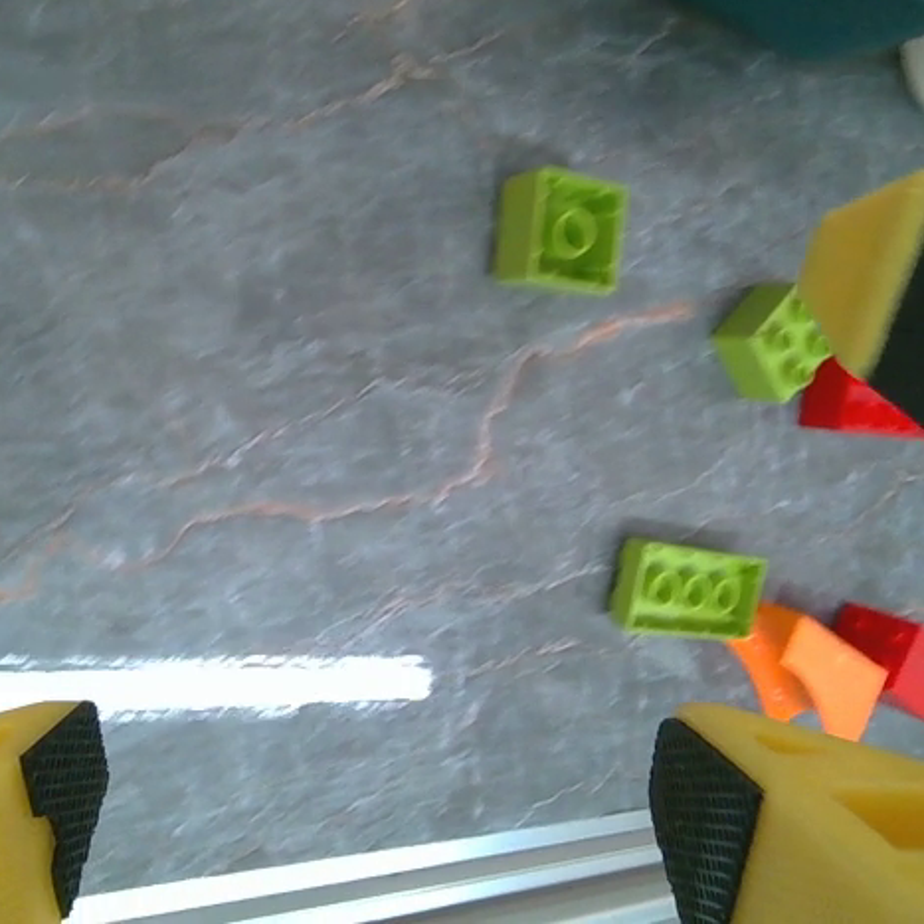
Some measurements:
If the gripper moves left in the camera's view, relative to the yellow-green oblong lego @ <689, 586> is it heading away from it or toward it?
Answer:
away from it
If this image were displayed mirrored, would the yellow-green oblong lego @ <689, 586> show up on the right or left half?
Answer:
left
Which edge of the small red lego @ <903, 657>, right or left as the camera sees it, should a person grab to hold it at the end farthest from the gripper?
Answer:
right
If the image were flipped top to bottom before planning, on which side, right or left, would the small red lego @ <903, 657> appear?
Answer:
right
